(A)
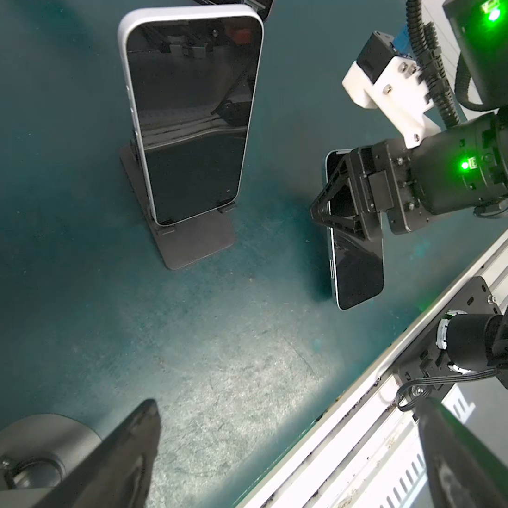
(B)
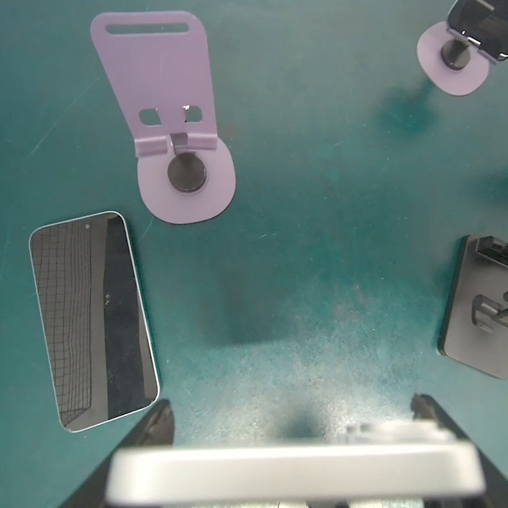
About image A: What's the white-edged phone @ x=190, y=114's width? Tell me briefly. Best guess: 2.8 inches.
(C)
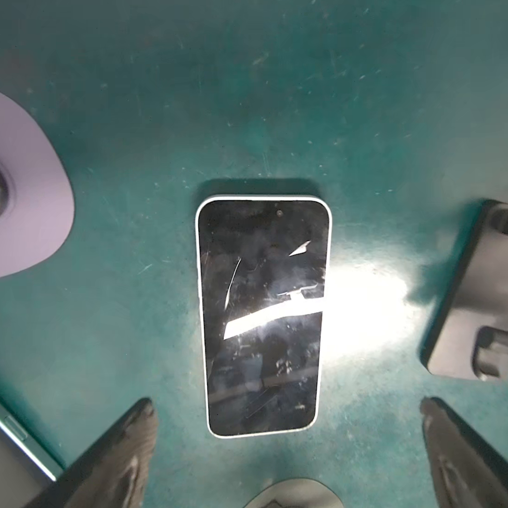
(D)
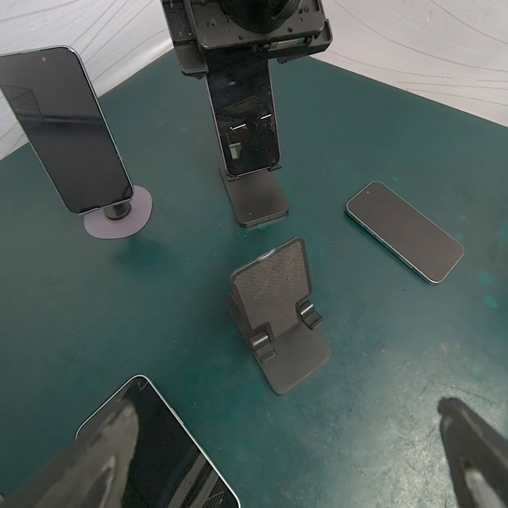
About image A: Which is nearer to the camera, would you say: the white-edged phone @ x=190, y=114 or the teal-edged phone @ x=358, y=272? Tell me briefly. The white-edged phone is nearer.
